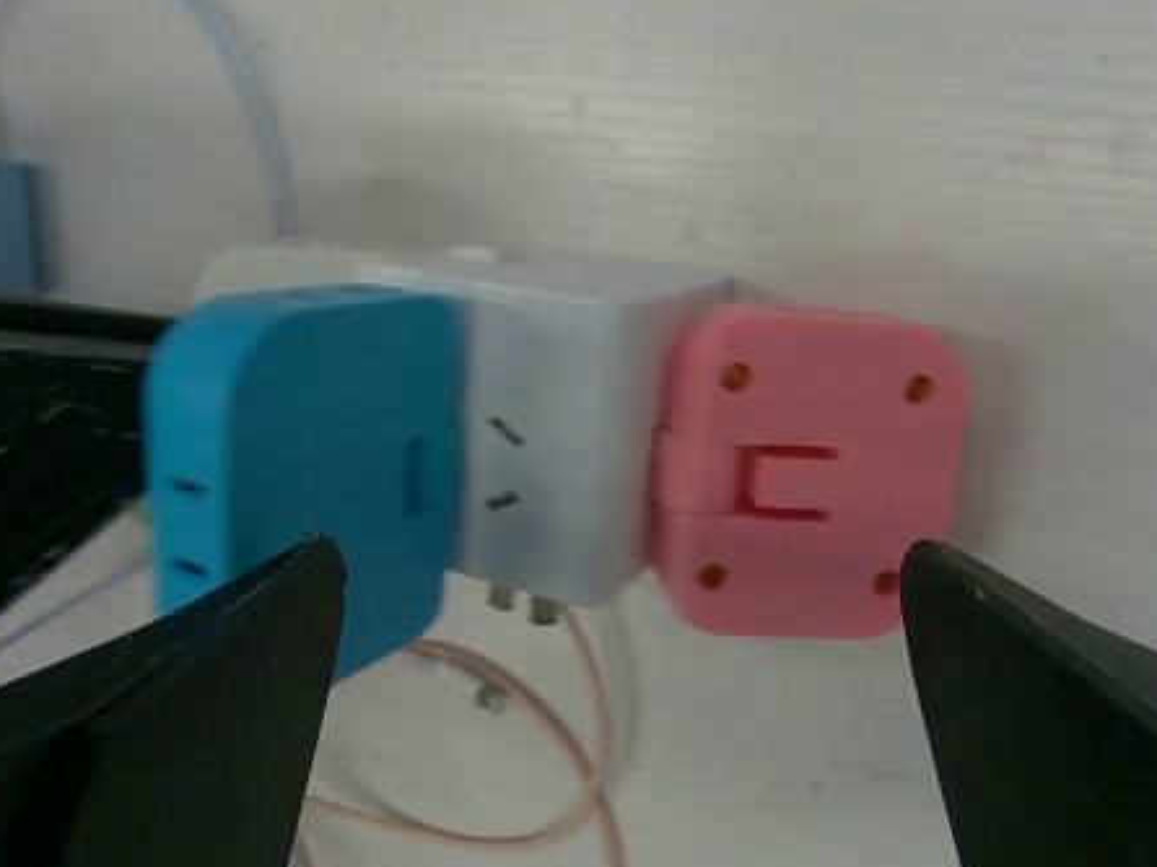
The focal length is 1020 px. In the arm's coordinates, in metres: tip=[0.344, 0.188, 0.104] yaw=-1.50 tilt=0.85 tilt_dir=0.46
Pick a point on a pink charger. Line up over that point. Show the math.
Pink charger: at (808, 442)
Going straight down, the gripper lands at: (721, 517)
Offset right in the picture ≈ 0.014 m
Offset up in the picture ≈ 0.014 m
Picture right, in the arm's axes = (cos(yaw), sin(yaw)) = (cos(-1.50), sin(-1.50)) = (0.071, -0.997)
Picture up, in the arm's axes = (-sin(yaw), cos(yaw)) = (0.997, 0.071)
Move = offset right × picture right + offset up × picture up = 0.014 × (0.071, -0.997) + 0.014 × (0.997, 0.071) = (0.015, -0.013) m
New position = tip + move = (0.344, 0.188) + (0.015, -0.013) = (0.359, 0.175) m
Distance to move = √(0.015² + (-0.013)²) = 0.01985 m
Lined up before moving (within 0.02 m)? 0.01985 < 0.02, so yes
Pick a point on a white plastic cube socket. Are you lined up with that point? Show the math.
White plastic cube socket: at (572, 336)
Going straight down, the gripper lands at: (721, 517)
Offset right in the picture ≈ -0.022 m
Offset up in the picture ≈ 0.034 m
Picture right, in the arm's axes = (cos(yaw), sin(yaw)) = (cos(-1.50), sin(-1.50)) = (0.071, -0.997)
Picture up, in the arm's axes = (-sin(yaw), cos(yaw)) = (0.997, 0.071)
Move = offset right × picture right + offset up × picture up = -0.022 × (0.071, -0.997) + 0.034 × (0.997, 0.071) = (0.032, 0.024) m
New position = tip + move = (0.344, 0.188) + (0.032, 0.024) = (0.376, 0.212) m
Distance to move = √(0.032² + 0.024²) = 0.040 m
Lined up (within 0.02 m)? 0.040 ≥ 0.02, so no
